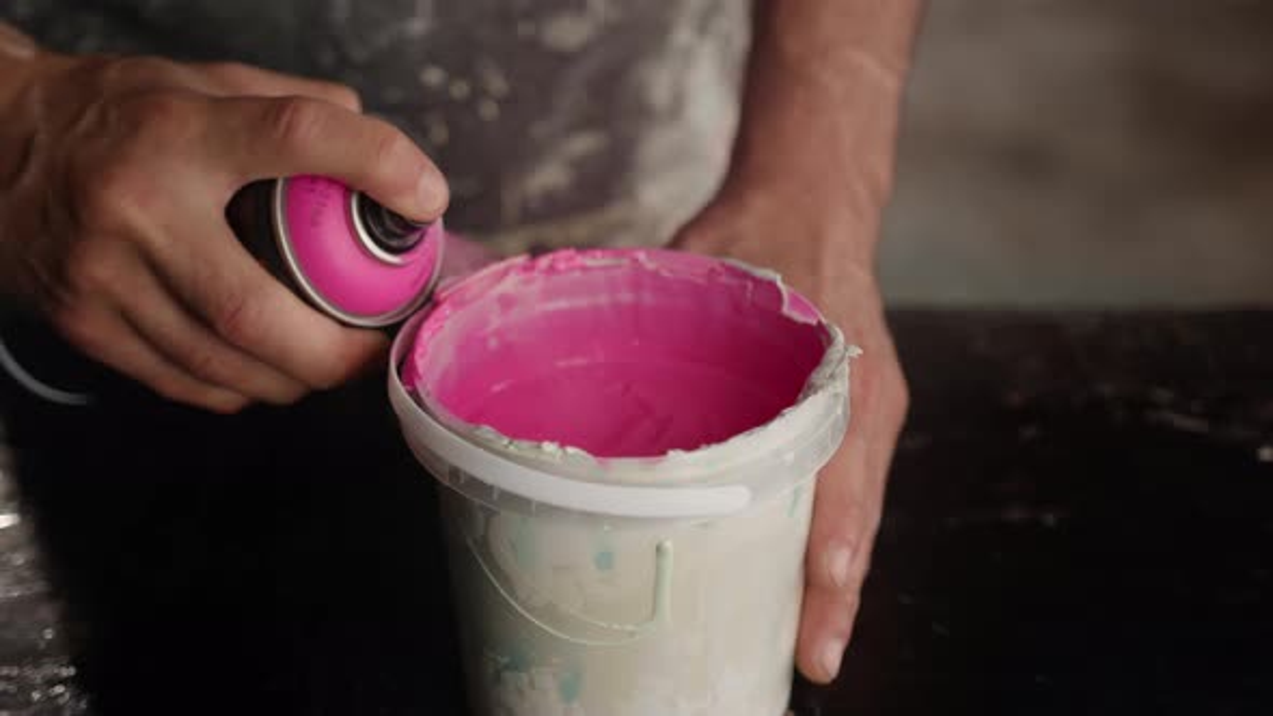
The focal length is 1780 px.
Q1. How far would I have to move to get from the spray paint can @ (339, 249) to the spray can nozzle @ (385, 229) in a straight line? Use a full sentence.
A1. The estimated distance from the spray can nozzle @ (385, 229) to the spray paint can @ (339, 249) is 17 mm.

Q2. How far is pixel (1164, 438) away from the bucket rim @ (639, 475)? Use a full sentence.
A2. Pixel (1164, 438) and the bucket rim @ (639, 475) sit about 311 mm from each other.

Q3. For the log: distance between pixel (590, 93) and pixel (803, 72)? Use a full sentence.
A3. Going straight from pixel (590, 93) to pixel (803, 72) covers 105 mm.

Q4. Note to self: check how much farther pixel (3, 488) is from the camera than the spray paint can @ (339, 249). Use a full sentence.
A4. The depth offset of pixel (3, 488) relative to the spray paint can @ (339, 249) is 105 mm.

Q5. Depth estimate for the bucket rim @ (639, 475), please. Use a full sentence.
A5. The bucket rim @ (639, 475) sits 528 mm from the camera.

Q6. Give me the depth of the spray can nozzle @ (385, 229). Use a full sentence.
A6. The photo places the spray can nozzle @ (385, 229) at a depth of 606 mm.

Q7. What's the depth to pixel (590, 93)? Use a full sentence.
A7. Along the camera's viewing axis, pixel (590, 93) is 859 mm out.

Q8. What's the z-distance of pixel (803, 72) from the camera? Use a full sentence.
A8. The range from the camera to pixel (803, 72) is 830 mm.

